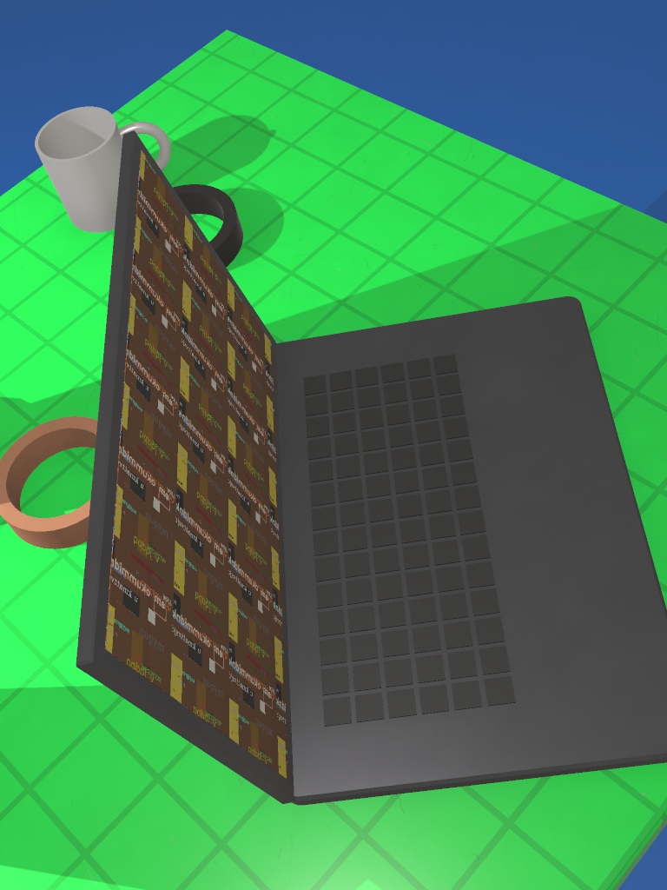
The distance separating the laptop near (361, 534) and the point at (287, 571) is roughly 2.1 inches.
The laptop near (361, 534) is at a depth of 26.5 inches.
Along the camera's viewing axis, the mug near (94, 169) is 33.8 inches out.
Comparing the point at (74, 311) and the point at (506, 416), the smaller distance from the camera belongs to the point at (506, 416).
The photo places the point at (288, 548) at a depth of 26.7 inches.
